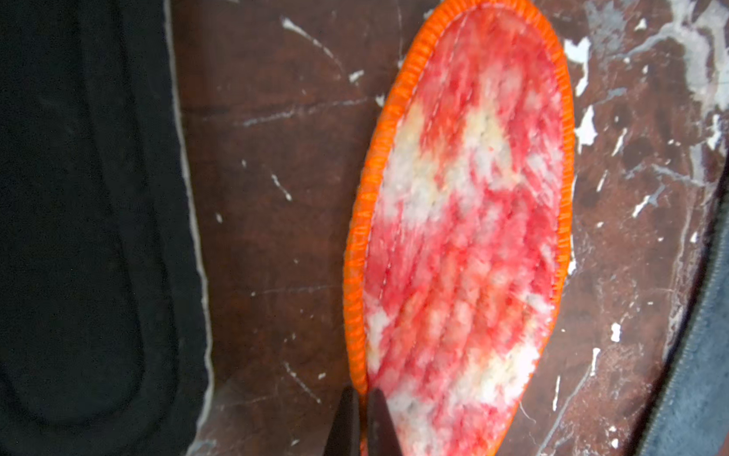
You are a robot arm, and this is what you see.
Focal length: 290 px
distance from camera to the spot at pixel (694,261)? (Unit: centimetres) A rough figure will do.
13 cm or so.

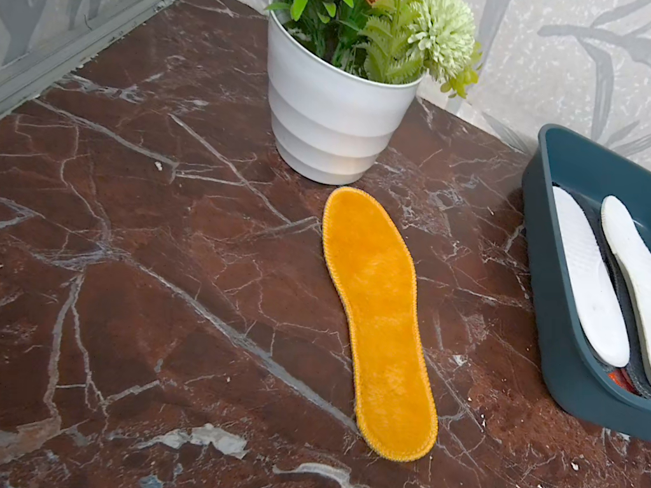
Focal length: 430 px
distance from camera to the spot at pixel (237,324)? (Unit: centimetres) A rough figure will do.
31 cm or so.

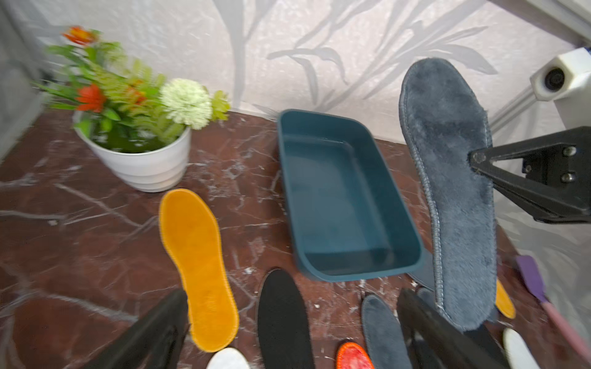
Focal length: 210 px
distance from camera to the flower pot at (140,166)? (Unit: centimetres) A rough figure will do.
28 cm or so.

